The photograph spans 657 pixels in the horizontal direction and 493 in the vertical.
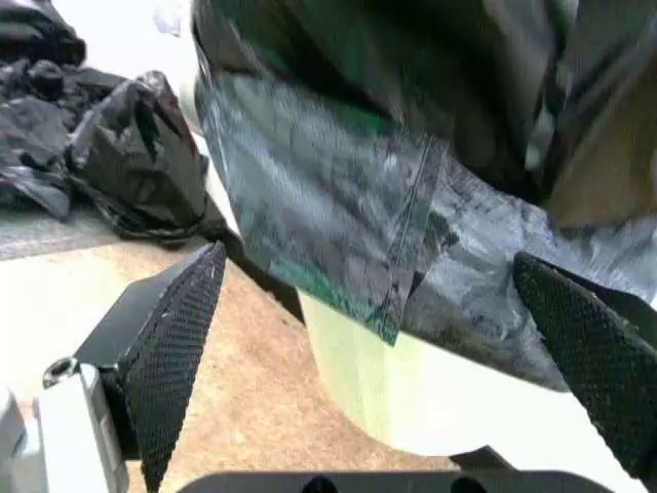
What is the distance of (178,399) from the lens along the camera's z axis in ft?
0.281

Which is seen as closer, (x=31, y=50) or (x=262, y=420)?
(x=262, y=420)

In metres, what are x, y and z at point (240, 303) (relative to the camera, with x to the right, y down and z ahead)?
(-0.171, 0.082, 0.671)

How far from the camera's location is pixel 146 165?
68.2cm

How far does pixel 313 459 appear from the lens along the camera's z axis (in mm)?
457

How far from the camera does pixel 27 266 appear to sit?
1.802ft

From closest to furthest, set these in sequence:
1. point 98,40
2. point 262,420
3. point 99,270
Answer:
point 262,420
point 99,270
point 98,40

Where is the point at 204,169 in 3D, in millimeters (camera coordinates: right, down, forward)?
(-300, -147, 822)

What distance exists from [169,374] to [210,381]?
0.454m

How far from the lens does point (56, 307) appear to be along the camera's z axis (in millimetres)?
504

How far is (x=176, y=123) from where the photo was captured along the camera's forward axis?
76.0 centimetres

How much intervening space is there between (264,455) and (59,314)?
1.155ft

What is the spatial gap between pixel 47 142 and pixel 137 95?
19.0 centimetres

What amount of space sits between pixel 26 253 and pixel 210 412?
416 mm

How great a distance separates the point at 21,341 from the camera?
0.440 meters

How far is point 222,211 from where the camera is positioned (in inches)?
31.51

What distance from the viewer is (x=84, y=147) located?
662 millimetres

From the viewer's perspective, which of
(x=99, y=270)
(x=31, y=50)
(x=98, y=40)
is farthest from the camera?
(x=98, y=40)

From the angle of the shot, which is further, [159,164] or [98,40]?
[98,40]

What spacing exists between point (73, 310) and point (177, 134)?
365 millimetres

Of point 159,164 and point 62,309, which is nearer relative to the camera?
point 62,309

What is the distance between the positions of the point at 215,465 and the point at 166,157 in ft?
1.649

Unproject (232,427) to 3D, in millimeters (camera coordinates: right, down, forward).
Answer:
(-127, 181, 450)
